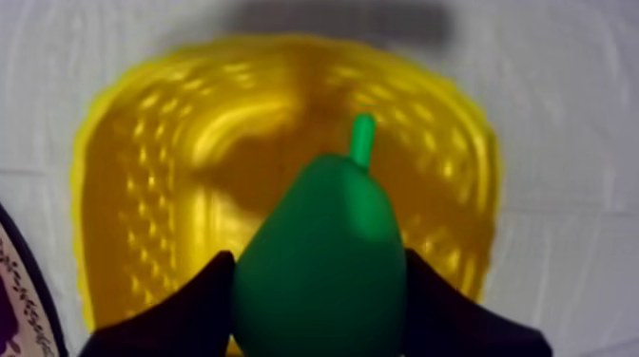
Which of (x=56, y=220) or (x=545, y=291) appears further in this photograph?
(x=545, y=291)

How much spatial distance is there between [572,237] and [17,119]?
0.468m

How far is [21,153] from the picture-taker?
0.208 m

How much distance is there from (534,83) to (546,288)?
178mm

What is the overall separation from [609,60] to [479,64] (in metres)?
0.149

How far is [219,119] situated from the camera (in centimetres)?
21.9

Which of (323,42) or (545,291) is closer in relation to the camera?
(323,42)

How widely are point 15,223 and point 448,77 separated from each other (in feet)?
1.142

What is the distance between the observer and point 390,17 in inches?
8.95

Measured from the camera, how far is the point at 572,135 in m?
0.258

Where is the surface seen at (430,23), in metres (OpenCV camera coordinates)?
(0.069, -0.108, 0.231)

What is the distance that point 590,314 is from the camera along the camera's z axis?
0.970 feet

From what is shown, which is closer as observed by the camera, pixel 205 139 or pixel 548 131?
pixel 205 139

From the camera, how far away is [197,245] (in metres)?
0.228

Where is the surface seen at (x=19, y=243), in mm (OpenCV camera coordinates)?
(-245, 50, 212)

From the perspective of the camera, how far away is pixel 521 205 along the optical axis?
0.856 ft

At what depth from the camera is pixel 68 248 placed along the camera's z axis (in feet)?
0.733
